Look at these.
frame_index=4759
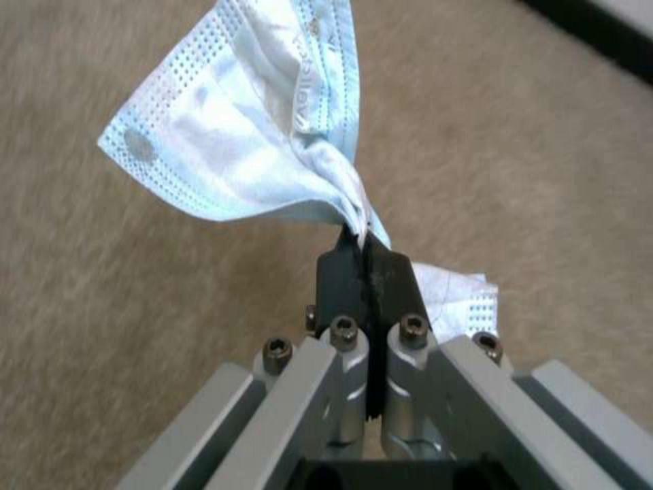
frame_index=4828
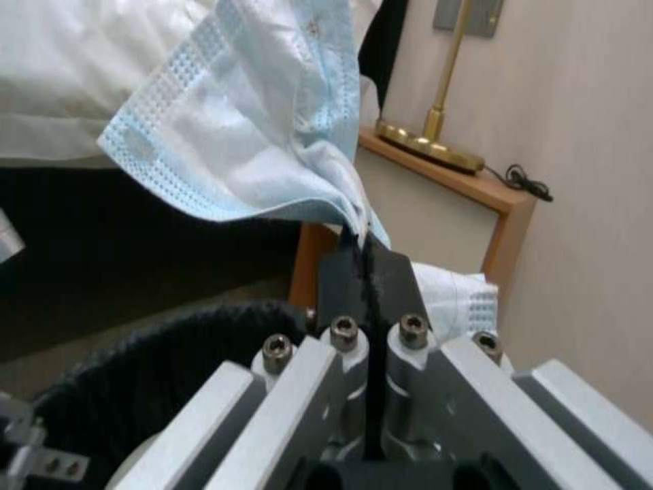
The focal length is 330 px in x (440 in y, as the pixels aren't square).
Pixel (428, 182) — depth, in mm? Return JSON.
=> {"value_mm": 563}
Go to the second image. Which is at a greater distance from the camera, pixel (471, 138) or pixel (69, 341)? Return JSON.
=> {"value": "pixel (471, 138)"}
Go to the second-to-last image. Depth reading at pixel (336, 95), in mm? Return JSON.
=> {"value_mm": 139}
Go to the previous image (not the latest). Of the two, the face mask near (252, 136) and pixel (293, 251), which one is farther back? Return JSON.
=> {"value": "pixel (293, 251)"}
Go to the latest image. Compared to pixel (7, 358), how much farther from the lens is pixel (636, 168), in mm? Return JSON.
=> {"value_mm": 102}
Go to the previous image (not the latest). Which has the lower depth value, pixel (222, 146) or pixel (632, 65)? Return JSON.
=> {"value": "pixel (222, 146)"}
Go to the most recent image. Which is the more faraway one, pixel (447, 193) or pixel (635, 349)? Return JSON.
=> {"value": "pixel (635, 349)"}
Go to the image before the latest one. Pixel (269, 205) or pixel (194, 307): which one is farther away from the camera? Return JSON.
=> {"value": "pixel (194, 307)"}
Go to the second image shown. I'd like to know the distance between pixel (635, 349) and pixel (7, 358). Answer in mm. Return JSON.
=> {"value_mm": 1246}
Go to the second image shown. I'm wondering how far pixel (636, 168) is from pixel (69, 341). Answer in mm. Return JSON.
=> {"value_mm": 1199}
